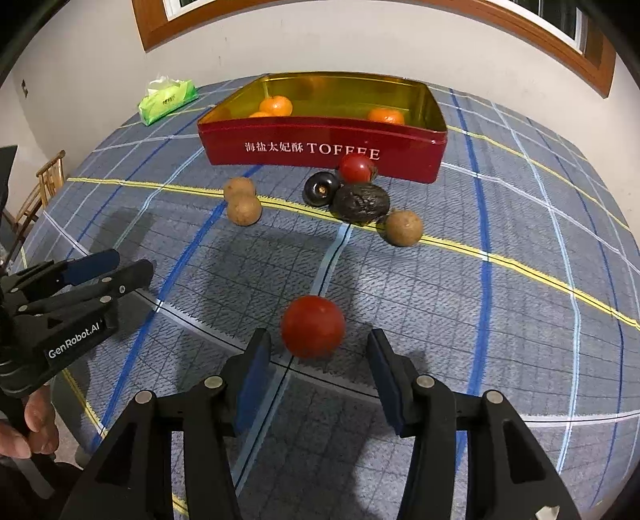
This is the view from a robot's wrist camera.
Jaw opening for the red tomato at (x=312, y=324)? Use inches. Number only.
1.2
The dark fruit at (x=321, y=187) is how far from the camera? Use inches. Number only.
6.6
Say which is nearer to the lens: the brown fruit at (x=403, y=226) or the red tomato at (x=312, y=324).
red tomato
Using depth, how far is the dark fruit at (x=321, y=187) from the brown fruit at (x=403, y=226)? Use inches. Number only.
2.6
